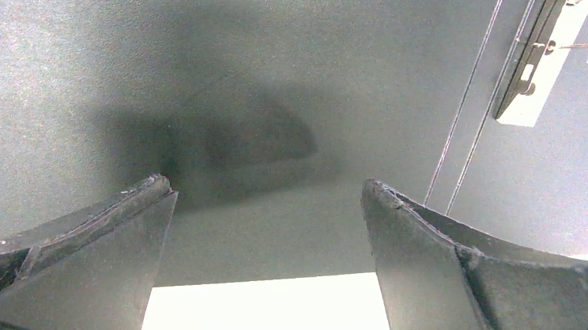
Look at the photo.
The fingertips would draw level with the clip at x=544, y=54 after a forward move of 0.072 metres.
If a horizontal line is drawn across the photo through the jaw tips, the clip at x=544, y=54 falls above it.
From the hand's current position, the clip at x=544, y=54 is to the right.
